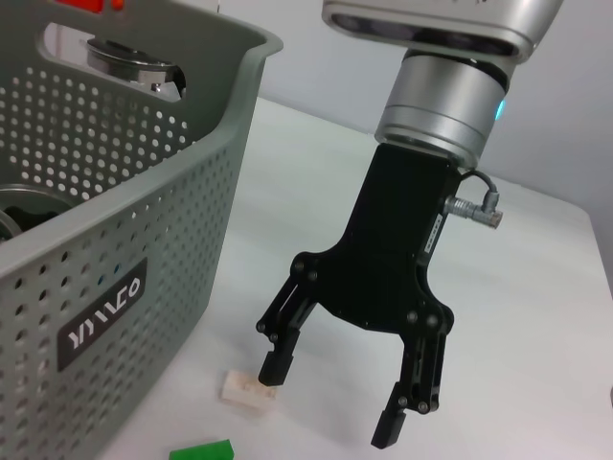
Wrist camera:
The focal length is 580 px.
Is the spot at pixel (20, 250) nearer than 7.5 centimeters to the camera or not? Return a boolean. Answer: false
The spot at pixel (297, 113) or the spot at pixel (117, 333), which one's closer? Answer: spot at pixel (117, 333)
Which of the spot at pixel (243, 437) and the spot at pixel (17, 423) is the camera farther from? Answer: spot at pixel (243, 437)
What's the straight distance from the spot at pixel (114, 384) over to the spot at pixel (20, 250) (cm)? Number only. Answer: 12.2
